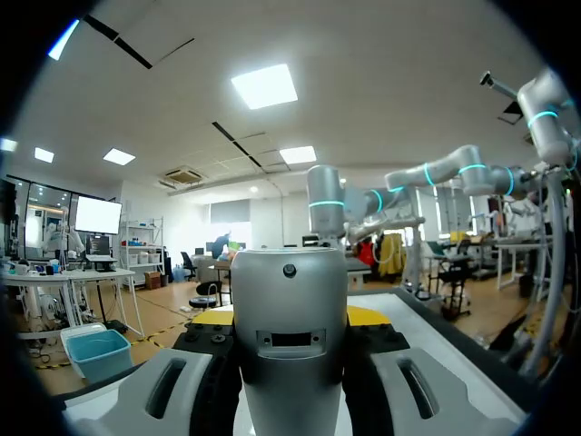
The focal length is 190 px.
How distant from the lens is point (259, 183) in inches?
178.81

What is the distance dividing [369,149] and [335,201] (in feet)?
10.634

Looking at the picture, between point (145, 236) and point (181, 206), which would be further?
point (181, 206)

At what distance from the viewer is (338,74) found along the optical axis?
149.3 centimetres

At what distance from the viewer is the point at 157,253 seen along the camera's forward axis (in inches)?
152.49

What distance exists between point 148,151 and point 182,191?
228.2 cm

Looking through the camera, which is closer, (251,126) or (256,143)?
(251,126)

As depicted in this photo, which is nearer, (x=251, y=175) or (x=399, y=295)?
(x=399, y=295)

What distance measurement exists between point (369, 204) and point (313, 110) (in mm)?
2030

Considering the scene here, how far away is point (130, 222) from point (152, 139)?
7.750 ft

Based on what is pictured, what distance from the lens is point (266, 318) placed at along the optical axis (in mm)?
69

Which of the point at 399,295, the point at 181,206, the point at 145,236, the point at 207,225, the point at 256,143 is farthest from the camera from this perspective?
the point at 207,225

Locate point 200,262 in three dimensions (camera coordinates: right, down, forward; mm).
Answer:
(-2394, 949, 4386)

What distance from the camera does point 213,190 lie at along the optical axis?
4.704 m

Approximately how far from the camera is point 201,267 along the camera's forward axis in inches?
168.84

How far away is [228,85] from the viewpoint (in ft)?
5.128

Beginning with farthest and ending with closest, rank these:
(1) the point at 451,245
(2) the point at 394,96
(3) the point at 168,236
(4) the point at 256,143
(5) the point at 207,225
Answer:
(5) the point at 207,225 → (3) the point at 168,236 → (1) the point at 451,245 → (4) the point at 256,143 → (2) the point at 394,96

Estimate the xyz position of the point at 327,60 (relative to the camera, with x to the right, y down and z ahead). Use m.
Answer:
(0.308, -1.562, 1.313)

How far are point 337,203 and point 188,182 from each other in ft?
15.326

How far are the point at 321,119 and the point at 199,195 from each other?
13.625ft

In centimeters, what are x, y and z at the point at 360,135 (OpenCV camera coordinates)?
(106.4, -143.3, 274.4)

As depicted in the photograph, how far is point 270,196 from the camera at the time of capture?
5.438 m

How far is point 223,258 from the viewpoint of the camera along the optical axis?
2.336 m
